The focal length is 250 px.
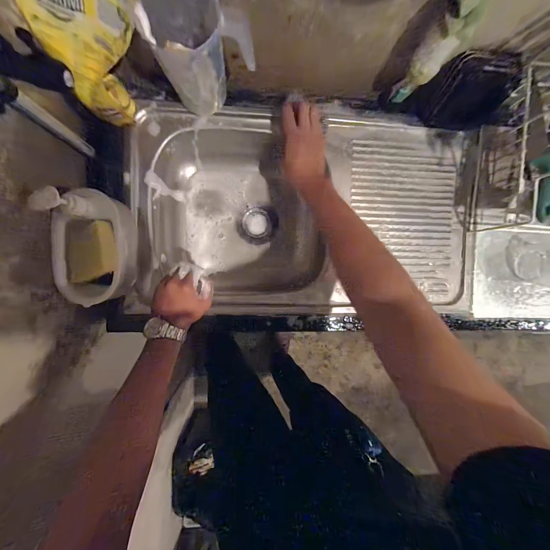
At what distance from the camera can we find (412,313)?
1.093 feet

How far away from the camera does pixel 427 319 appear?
31.8 centimetres

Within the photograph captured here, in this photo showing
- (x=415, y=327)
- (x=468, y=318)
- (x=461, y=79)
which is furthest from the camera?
(x=468, y=318)

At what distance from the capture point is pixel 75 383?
0.46 m

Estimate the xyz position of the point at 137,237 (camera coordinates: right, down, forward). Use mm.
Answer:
(-267, -72, 475)

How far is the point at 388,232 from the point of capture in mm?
536

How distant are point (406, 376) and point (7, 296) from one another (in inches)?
22.39

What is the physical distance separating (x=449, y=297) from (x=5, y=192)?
823 mm

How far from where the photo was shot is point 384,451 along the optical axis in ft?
1.74

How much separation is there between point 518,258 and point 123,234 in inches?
32.52

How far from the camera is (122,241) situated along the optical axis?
421 millimetres

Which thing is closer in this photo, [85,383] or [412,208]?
[85,383]

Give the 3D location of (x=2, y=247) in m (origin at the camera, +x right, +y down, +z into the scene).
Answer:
(-0.370, -0.037, 0.333)

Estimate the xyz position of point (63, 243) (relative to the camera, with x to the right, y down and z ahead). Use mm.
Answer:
(-363, -55, 421)

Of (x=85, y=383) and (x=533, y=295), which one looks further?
(x=533, y=295)

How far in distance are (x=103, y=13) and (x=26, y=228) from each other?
330 mm

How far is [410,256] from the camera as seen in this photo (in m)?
0.55

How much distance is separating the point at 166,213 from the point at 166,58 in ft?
0.90

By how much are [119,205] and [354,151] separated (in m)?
0.47

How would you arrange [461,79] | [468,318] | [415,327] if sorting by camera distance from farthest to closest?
[468,318]
[461,79]
[415,327]

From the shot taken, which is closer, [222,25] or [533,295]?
[222,25]

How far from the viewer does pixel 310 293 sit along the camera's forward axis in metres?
0.53

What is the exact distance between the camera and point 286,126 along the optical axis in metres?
0.47
